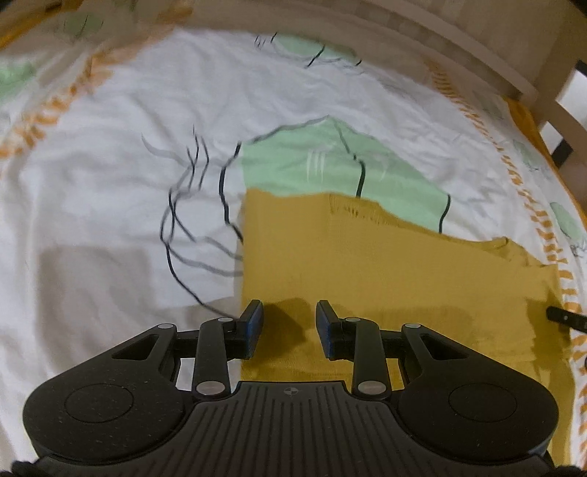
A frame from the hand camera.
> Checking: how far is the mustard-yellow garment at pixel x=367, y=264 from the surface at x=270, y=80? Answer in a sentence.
It's about 14 inches.
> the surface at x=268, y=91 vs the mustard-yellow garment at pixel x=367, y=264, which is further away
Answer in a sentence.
The surface at x=268, y=91, it's more distant.
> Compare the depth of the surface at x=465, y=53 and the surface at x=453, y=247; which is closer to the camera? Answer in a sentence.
The surface at x=453, y=247 is the nearer one.
